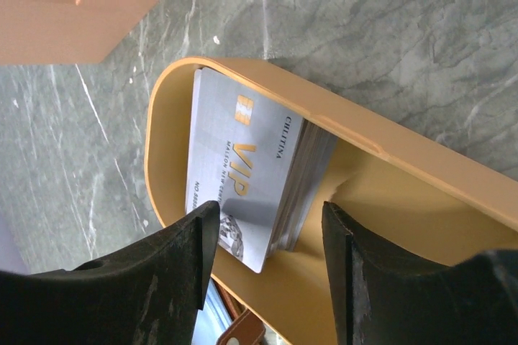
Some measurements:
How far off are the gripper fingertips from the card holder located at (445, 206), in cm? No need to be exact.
8 centimeters
